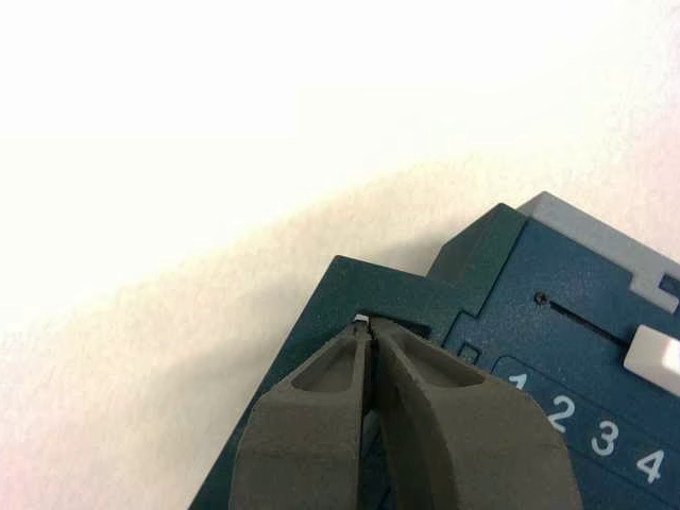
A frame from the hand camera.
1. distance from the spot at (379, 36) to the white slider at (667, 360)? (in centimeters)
about 19.9 cm
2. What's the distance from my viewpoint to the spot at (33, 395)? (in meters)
about 0.213 m
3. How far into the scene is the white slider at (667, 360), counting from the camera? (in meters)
about 0.126 m
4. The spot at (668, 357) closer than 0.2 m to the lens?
yes
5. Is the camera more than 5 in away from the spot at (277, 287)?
yes
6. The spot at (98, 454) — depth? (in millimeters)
about 211 mm
